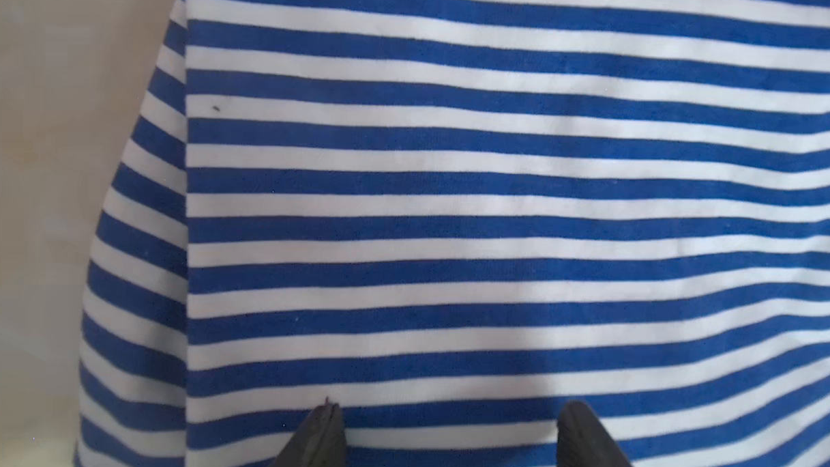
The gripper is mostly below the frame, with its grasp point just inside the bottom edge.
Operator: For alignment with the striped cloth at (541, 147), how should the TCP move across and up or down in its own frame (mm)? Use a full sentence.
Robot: You point straight at the striped cloth after moving 22 mm right and 47 mm up.
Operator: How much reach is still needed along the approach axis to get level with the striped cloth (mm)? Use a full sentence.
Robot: The remaining forward travel before the fingers are even with the striped cloth is 33 mm.
